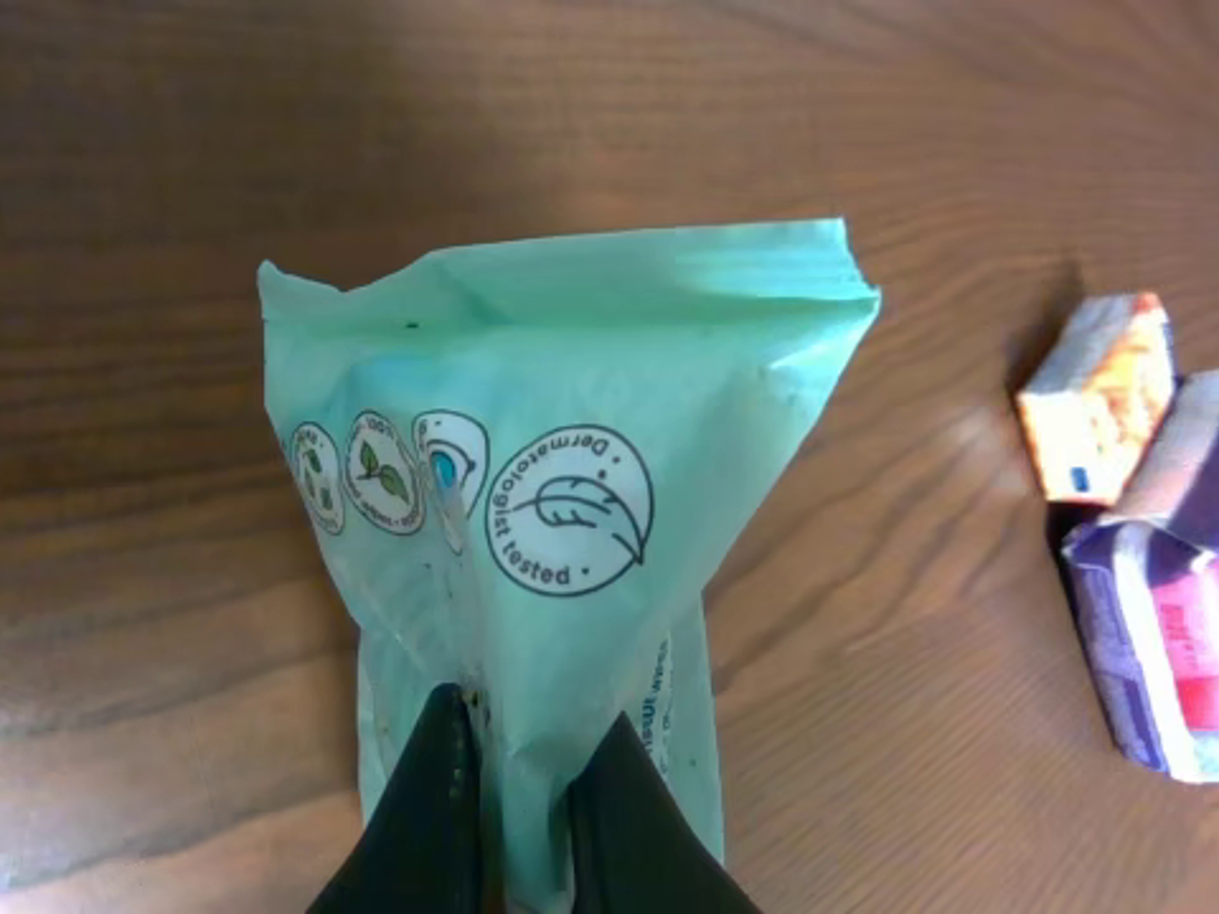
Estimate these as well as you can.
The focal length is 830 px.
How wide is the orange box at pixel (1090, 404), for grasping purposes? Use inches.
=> 2.0 in
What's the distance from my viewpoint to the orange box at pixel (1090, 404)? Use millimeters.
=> 299 mm
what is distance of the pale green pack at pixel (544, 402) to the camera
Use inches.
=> 3.1 in
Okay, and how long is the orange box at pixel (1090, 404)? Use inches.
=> 3.3 in
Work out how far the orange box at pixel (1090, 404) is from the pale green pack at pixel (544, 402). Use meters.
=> 0.304 m
